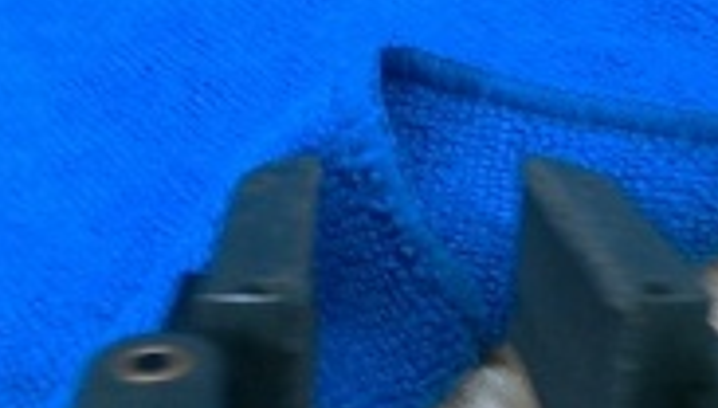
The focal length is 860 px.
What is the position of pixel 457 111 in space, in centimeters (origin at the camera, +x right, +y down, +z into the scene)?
(1.4, -1.4, 12.5)

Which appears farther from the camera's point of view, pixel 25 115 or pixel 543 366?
pixel 25 115

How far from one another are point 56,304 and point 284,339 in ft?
0.18

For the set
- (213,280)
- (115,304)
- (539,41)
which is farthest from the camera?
(539,41)

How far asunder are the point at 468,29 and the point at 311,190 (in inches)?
2.73

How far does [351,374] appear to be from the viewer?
100 mm

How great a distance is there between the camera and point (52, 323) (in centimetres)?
11.4

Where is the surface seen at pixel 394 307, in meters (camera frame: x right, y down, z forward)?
(0.004, 0.012, 0.101)

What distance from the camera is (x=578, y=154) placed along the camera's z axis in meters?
0.12

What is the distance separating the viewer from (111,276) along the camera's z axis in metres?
0.12

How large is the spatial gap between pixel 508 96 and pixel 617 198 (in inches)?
1.58

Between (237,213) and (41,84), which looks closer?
(237,213)

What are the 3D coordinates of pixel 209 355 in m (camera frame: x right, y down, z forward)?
(-0.012, 0.012, 0.069)

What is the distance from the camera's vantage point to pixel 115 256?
0.401ft

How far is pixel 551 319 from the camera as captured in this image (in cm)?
8.7

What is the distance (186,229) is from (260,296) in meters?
0.05

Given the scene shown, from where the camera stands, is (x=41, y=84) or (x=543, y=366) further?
(x=41, y=84)

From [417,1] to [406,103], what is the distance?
0.117 ft

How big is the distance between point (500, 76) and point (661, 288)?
0.200ft

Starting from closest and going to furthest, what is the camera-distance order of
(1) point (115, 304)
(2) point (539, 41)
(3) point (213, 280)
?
(3) point (213, 280) < (1) point (115, 304) < (2) point (539, 41)

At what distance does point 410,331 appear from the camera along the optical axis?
0.10 meters

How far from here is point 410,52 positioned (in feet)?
0.42

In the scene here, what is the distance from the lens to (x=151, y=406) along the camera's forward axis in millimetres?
63
